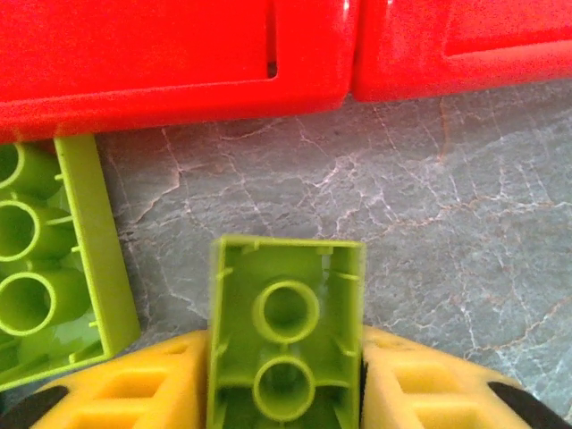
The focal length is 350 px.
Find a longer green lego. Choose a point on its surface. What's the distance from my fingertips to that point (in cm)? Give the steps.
Where the fingertips would meet: at (285, 345), depth ~ 9.4 cm
Longer green lego: at (289, 295), depth ~ 8.1 cm
Ahead = object depth - fingertip depth = 8.1 - 9.4 = -1.3 cm
Right of the fingertips ~ 0.1 cm
Down from the fingertips ~ -1.6 cm
Total distance = sqrt(ahead**2 + right**2 + down**2) = sqrt((-1.3)**2 + 0.1**2 + (-1.6)**2) = 2.1 cm
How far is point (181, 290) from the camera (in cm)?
9.6
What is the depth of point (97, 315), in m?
0.073
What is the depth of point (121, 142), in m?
0.099
